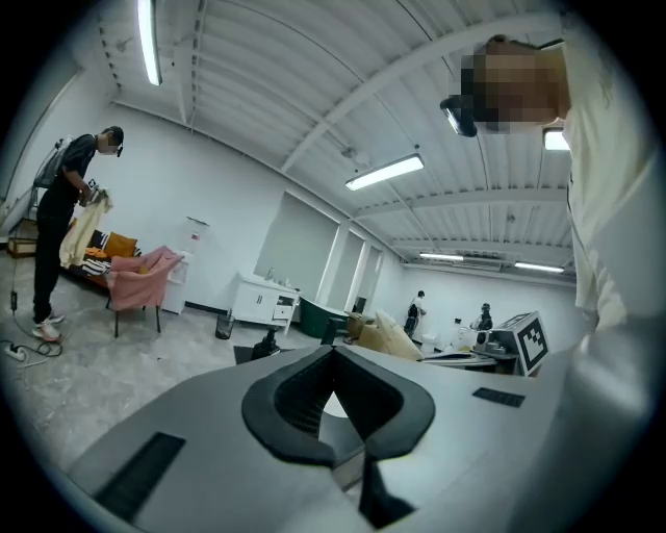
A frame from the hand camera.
the surface at (196, 298) or the surface at (415, 222) nearer to camera
surface at (196, 298)
At what distance from the camera does the surface at (219, 248) appear? In feet, please. Leave out the unit.
7.3
What distance separates the surface at (471, 181) from the camera? In feet, please. Leave out the unit.
5.2
For this photo, is the surface at (247, 217) or the surface at (341, 280) closer to the camera?
surface at (247, 217)
How far do you reckon the surface at (247, 217) is from the surface at (220, 220)? In feet, please. Leave out the unit.
1.5
Estimate the distance between the camera and the surface at (220, 220). In feet, please. Leave out the unit.
7.2
Please give distance of the surface at (219, 248) from the surface at (341, 280). In feet, please. Leave out the unit.
9.4
